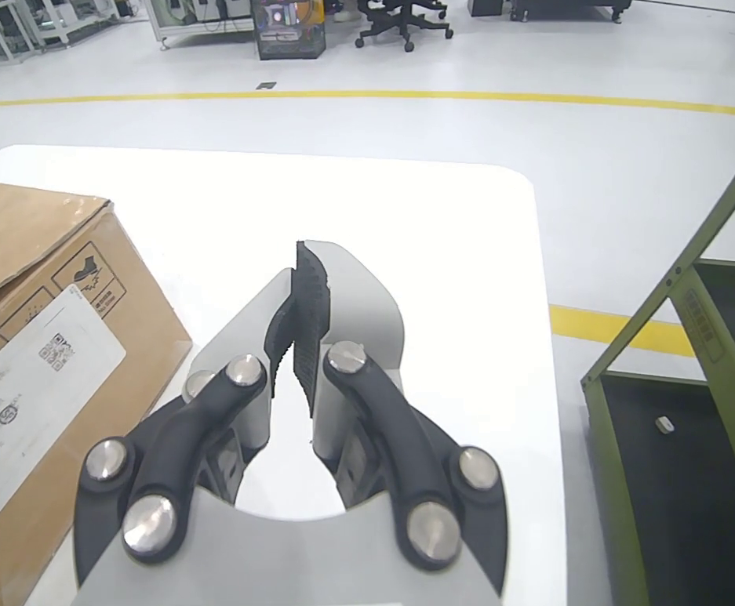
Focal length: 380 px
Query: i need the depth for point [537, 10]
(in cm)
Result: 278.0 centimeters
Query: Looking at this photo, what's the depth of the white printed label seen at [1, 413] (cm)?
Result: 16.8 centimeters
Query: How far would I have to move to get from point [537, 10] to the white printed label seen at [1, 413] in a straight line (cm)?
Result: 375.6 centimeters
